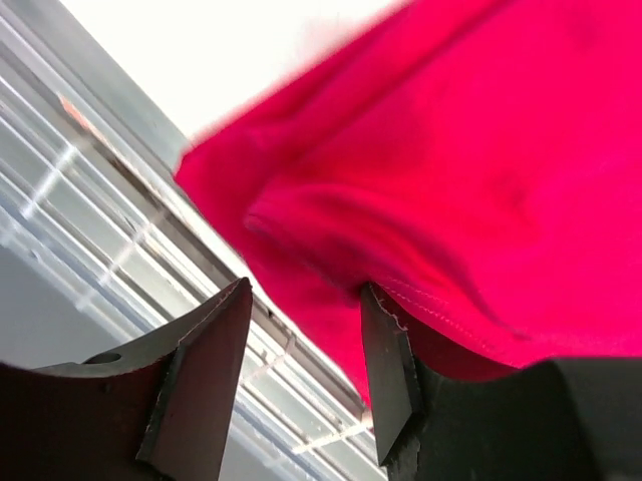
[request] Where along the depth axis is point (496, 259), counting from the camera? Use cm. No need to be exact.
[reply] Around 14cm.
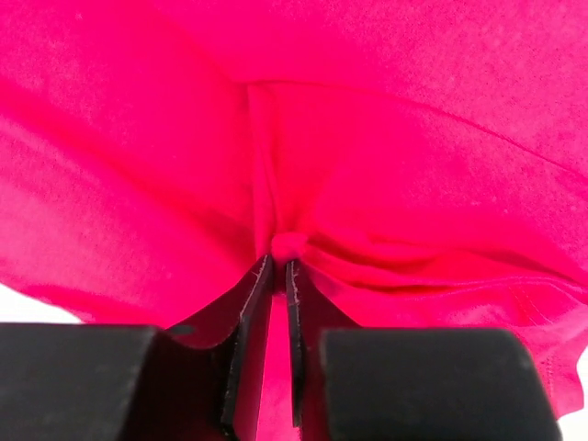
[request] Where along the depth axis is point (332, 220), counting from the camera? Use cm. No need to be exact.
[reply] Around 16cm.
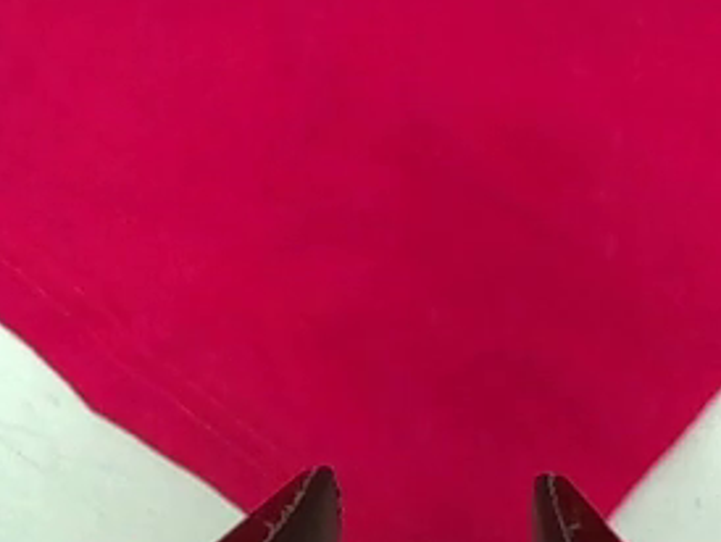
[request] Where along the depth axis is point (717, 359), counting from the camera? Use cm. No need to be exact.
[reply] Around 21cm.
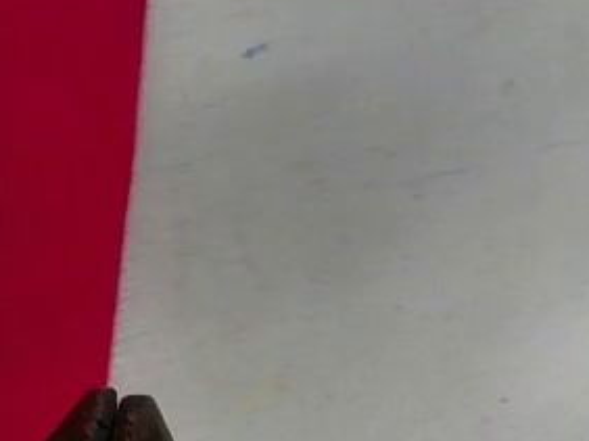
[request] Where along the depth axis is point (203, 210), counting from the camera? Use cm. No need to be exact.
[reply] Around 25cm.
